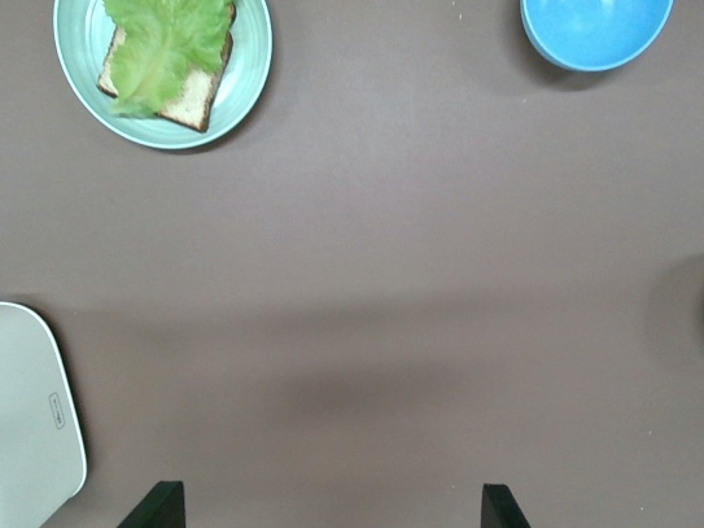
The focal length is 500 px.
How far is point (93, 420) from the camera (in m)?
0.562
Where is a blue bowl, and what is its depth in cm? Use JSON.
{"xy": [584, 27], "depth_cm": 47.8}
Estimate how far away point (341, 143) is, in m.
0.501
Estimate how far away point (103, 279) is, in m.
0.527
